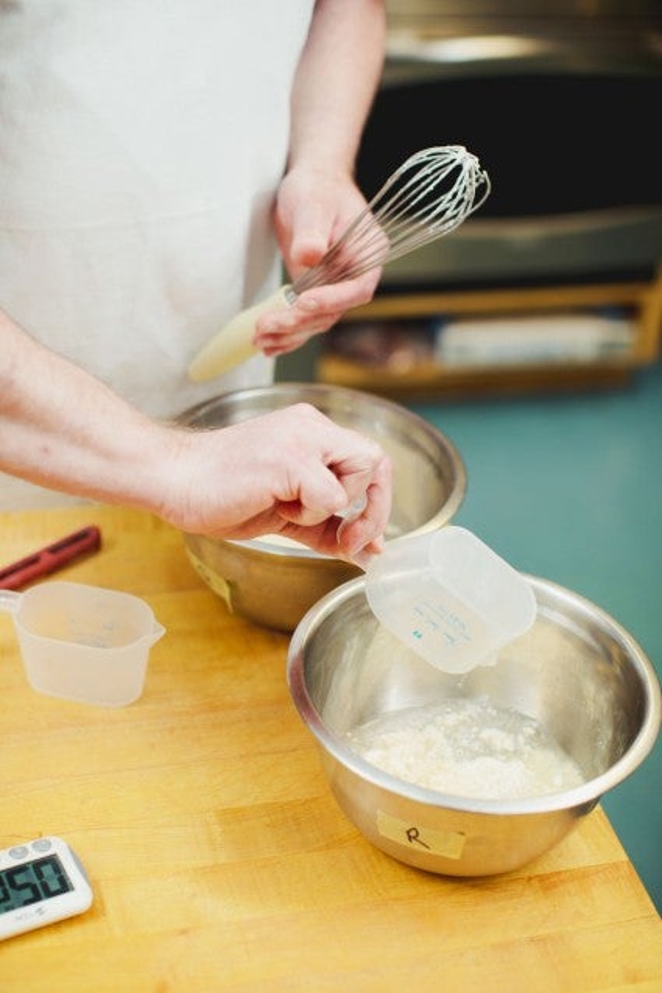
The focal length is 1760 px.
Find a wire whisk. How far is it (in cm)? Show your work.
Location: (369, 238)
Opposite edges: (189, 375), (475, 161)
Span in the image = sqrt((475 - 189)^2 + (375 - 161)^2) = 357 px
True span: about 26.8 cm
Depth = focal length * true span / span in the image = 1760 * 26.8 / 357 = 132.1 cm
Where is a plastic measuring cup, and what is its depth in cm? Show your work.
Location: (449, 598)
Opposite edges: (368, 565), (527, 628)
Span in the image = sqrt((527 - 368)^2 + (628 - 565)^2) = 171 px
True span: about 10.7 cm
Depth = focal length * true span / span in the image = 1760 * 10.7 / 171 = 110.1 cm
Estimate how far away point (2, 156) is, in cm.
127.8
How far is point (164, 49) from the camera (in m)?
1.273
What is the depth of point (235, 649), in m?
1.199
